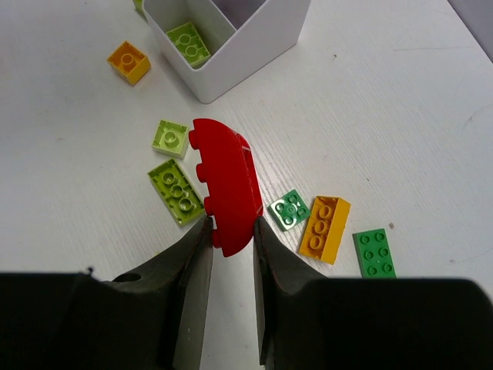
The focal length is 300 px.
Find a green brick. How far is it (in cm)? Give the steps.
Position in the image: (172, 184)
Endpoints: (160, 165), (193, 218)
Span in the image = √((193 − 160)² + (218 − 165)²) = 62 px
Physical span ≈ 6.5 cm
Depth = focal length × physical span ÷ span in the image = 300 × 6.5 ÷ 62 = 31.5 cm
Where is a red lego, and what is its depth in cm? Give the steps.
Position in the image: (226, 169)
Endpoints: (214, 120), (243, 247)
Span in the image = √((243 − 214)² + (247 − 120)²) = 130 px
Physical span ≈ 5.8 cm
Depth = focal length × physical span ÷ span in the image = 300 × 5.8 ÷ 130 = 13.4 cm
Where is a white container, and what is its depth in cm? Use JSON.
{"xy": [245, 34], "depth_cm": 26.9}
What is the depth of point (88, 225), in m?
0.318
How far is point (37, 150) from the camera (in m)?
0.331
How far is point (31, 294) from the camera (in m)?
0.033
